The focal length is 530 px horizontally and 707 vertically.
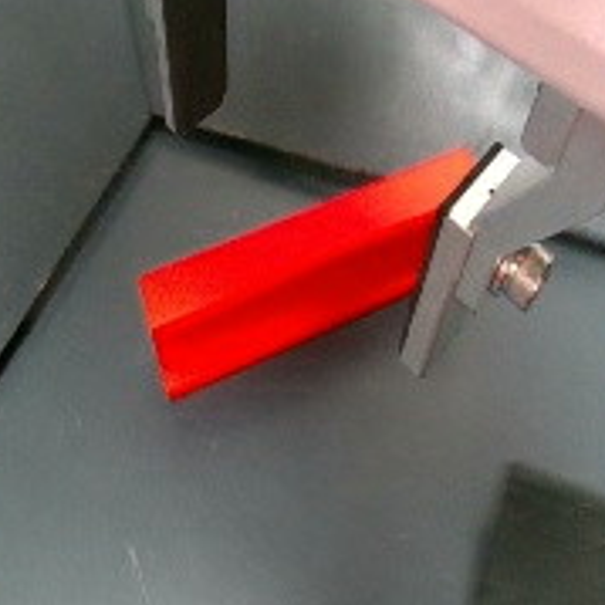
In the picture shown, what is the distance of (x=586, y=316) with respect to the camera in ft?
0.813

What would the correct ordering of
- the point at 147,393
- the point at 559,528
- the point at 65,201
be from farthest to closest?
the point at 65,201, the point at 147,393, the point at 559,528

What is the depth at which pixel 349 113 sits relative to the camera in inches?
11.03

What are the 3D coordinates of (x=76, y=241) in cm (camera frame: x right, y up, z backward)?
(-11.8, 2.4, -26.8)

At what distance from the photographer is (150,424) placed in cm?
21.7

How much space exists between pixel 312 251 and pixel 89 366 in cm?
10.7

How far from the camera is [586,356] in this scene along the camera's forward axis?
9.33 inches

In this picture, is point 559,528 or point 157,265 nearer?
point 559,528

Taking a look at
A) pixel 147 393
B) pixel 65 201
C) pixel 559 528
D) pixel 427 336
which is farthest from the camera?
pixel 65 201

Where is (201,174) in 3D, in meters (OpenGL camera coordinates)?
(-0.057, 0.054, -0.294)

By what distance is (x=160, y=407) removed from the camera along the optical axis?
0.221m

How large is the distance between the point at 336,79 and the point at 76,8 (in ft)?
0.471

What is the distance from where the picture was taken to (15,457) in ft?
0.682

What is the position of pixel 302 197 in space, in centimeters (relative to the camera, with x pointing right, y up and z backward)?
(0.0, 4.2, -28.6)

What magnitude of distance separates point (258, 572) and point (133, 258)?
136mm

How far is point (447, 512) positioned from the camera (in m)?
0.201

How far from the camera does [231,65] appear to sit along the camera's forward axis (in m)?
0.293

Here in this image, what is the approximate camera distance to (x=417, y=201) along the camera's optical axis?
0.755 feet

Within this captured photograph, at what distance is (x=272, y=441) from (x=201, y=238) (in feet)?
0.313

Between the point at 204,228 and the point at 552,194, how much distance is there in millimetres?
201

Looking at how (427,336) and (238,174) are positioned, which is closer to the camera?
(427,336)

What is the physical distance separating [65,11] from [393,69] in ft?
0.571

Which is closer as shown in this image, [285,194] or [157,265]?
[157,265]
